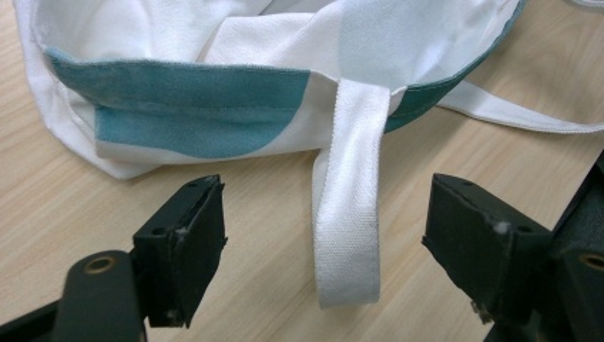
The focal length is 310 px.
Prompt: From the camera, how far is the point at (247,113)? Use inches. Just the number.
Response: 5.6

Prompt: Tell me how far it is between the point at (487,60) and the point at (247,113). Use inches. Just the number.
Response: 7.7

Prompt: Verify: the point at (373,205) has smaller depth from the camera than the point at (295,16). Yes or no?
Response: yes

Prompt: Depth to the point at (487,60), please. Use inches. Just the number.
Response: 9.1

Prompt: How far is the point at (24,26) from where the picture was taken? Use inches. Just the number.
Response: 7.1

Prompt: What's the distance from my viewpoint to the point at (345,59)? Use inches. Just the number.
Response: 6.1

